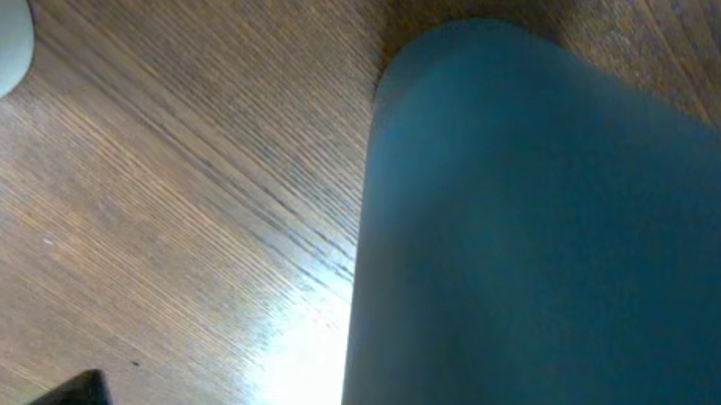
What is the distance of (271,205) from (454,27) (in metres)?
0.102

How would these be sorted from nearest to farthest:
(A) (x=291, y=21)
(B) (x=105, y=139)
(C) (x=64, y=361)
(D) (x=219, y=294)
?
(A) (x=291, y=21) < (B) (x=105, y=139) < (D) (x=219, y=294) < (C) (x=64, y=361)

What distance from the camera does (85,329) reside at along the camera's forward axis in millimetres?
257

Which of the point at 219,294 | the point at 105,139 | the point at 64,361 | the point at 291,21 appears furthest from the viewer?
the point at 64,361

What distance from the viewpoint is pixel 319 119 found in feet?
0.648

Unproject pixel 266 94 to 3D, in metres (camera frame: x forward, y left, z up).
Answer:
(0.192, 0.036, 0.041)

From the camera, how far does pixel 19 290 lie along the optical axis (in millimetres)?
243

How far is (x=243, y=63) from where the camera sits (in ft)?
0.612

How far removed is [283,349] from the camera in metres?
0.262

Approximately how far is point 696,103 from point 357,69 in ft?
0.418

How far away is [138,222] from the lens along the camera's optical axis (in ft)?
0.730

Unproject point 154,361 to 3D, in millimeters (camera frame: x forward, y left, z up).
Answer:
(268, 112, -87)

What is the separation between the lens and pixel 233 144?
203 mm

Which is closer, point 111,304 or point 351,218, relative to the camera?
point 351,218

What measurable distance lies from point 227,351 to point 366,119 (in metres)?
0.148

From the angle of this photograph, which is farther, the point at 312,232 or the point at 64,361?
the point at 64,361

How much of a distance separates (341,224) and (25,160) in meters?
0.136

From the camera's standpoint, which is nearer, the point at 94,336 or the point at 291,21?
the point at 291,21

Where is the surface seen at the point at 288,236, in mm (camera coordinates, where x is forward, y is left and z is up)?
(225, 32, -15)

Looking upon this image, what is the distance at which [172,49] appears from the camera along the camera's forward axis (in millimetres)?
184

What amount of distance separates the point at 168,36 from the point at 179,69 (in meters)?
0.012

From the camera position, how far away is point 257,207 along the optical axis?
0.218 meters

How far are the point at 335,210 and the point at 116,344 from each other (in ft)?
0.477
